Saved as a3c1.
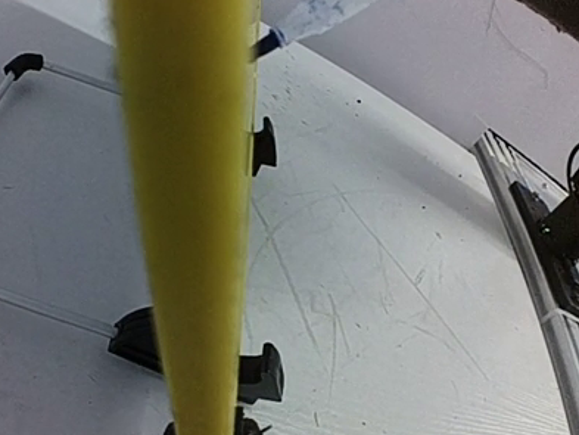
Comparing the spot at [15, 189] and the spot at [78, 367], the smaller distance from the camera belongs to the spot at [78, 367].
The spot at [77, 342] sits 18.7 cm from the camera.
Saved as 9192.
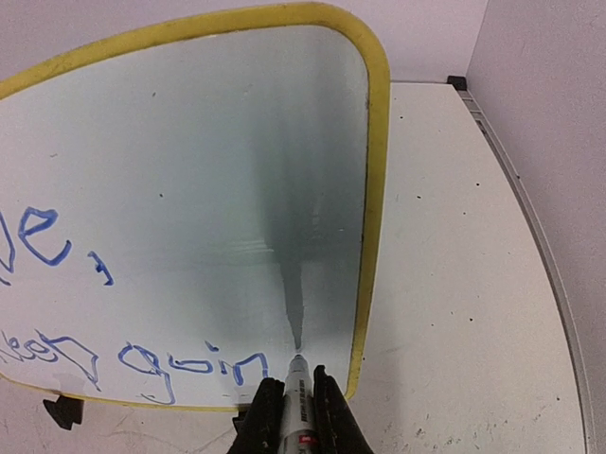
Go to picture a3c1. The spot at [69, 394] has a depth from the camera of 17.1 cm.
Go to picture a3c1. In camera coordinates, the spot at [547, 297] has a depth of 45.3 cm.
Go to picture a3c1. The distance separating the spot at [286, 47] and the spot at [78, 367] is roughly 42.8 cm.
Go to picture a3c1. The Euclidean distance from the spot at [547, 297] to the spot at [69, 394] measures 44.1 cm.
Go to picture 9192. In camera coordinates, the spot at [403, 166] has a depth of 32.2 cm.
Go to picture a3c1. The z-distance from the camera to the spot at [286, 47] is 52.2 cm.
